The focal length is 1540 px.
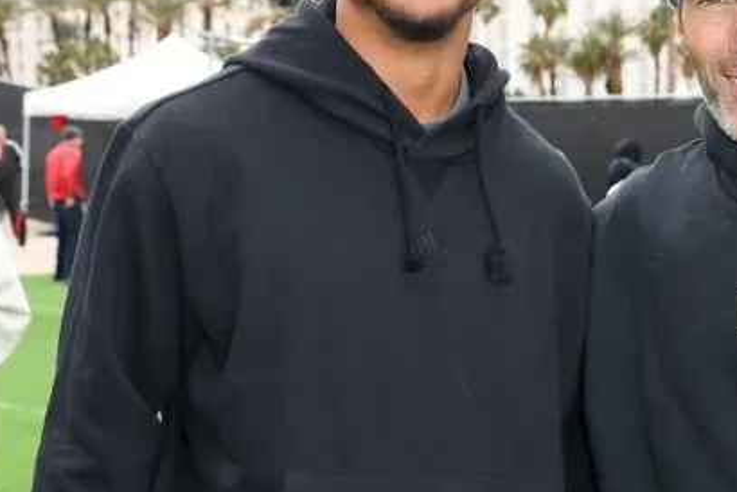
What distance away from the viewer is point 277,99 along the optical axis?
198 cm

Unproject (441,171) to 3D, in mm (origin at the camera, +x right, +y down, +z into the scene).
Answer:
(94, -95, 1982)

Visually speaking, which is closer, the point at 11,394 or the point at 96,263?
the point at 96,263

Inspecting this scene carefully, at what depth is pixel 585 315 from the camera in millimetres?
2051

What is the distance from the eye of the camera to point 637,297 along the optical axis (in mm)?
1997

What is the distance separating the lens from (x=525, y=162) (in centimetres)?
206

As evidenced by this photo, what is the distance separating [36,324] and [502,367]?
1375cm

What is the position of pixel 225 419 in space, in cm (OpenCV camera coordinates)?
(-17, 21, 188)

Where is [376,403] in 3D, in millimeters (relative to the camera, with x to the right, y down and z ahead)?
(10, 190, 1855)

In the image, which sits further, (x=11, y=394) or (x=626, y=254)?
(x=11, y=394)

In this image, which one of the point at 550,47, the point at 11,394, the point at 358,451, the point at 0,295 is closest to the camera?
the point at 358,451

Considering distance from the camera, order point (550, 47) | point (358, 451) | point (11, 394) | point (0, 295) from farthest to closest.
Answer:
point (550, 47), point (11, 394), point (0, 295), point (358, 451)

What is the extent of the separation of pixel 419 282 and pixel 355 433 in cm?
20

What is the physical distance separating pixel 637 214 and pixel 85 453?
773 mm

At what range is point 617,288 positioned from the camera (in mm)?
2021

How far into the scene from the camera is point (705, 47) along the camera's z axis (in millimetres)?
1963

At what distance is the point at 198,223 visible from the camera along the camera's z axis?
1.89m

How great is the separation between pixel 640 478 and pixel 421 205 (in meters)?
0.46

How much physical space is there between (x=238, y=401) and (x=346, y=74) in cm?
44

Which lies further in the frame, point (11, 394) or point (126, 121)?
point (11, 394)

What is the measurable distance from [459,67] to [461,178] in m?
0.18

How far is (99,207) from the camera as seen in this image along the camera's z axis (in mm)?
1976

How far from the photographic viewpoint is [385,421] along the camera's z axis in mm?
1853
